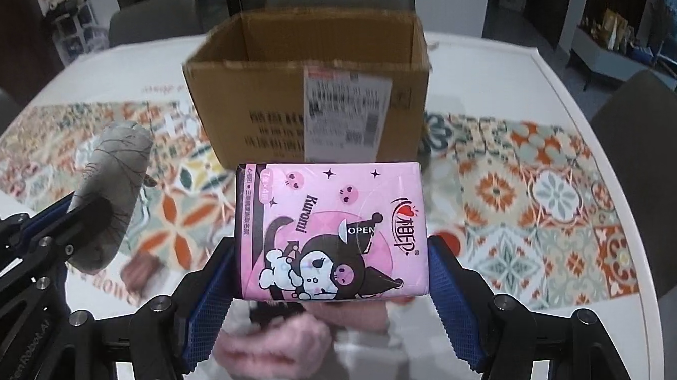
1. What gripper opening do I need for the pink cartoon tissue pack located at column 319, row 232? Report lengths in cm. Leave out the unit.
5
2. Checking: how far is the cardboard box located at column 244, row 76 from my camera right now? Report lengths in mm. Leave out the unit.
261
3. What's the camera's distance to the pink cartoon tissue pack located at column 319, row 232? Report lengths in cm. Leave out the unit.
10
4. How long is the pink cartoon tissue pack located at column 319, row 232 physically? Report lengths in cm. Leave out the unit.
7
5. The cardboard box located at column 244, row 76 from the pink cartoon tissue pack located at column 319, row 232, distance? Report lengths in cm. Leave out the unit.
20
